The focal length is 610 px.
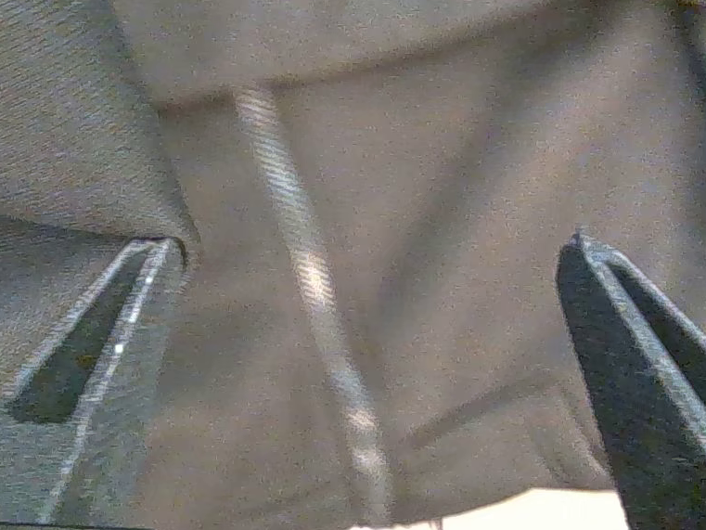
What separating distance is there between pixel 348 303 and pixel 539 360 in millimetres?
104

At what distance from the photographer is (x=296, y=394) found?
0.256 metres

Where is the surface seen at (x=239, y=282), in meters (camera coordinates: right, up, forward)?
(-0.046, -0.007, 0.239)

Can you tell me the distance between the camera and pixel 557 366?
29.8 centimetres

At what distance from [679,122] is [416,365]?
0.623 feet

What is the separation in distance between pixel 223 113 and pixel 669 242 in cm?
23.2

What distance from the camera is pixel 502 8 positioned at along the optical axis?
258 millimetres

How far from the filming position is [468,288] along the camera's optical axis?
27.6 centimetres

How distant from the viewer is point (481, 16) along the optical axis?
0.839ft

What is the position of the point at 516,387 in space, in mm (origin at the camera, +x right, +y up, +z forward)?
(78, -59, 295)

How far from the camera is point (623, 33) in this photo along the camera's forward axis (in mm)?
295

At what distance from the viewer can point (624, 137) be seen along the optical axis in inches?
11.87

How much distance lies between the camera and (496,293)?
283mm

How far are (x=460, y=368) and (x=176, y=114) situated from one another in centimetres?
17.1

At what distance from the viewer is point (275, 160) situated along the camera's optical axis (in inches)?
9.91

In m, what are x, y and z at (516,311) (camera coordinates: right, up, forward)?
(0.077, -0.022, 0.289)

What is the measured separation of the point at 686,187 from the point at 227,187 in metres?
0.234

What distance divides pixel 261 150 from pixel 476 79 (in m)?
0.108
